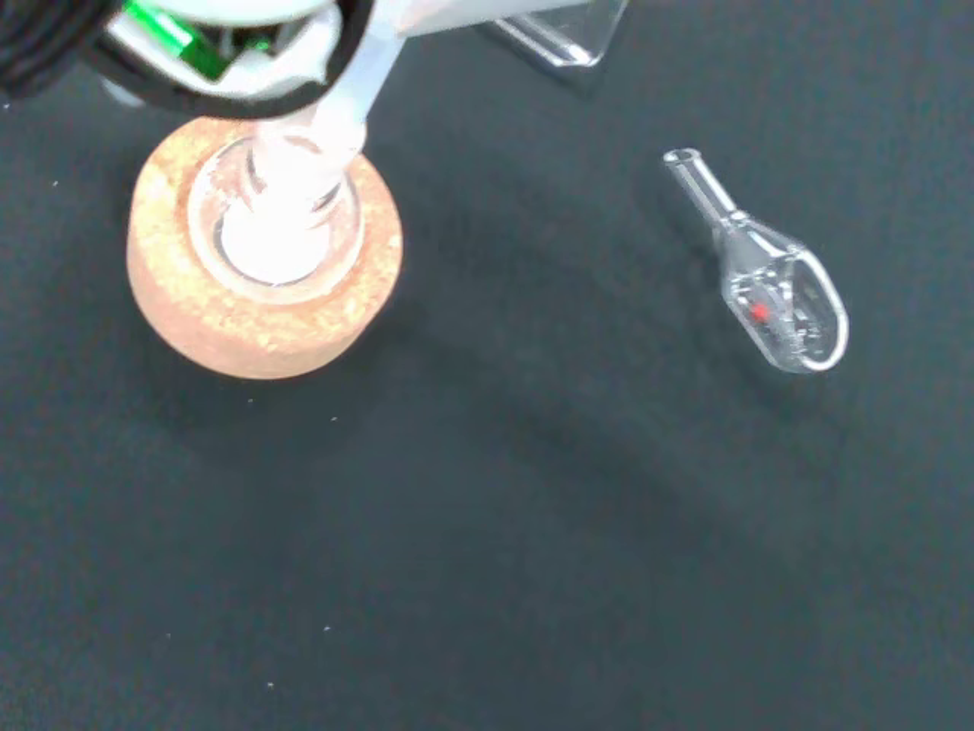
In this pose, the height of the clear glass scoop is 2.7 cm.
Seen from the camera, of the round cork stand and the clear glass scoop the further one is the clear glass scoop.
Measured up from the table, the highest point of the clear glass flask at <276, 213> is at 9.6 cm.
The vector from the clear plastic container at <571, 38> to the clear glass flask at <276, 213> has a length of 18.7 cm.
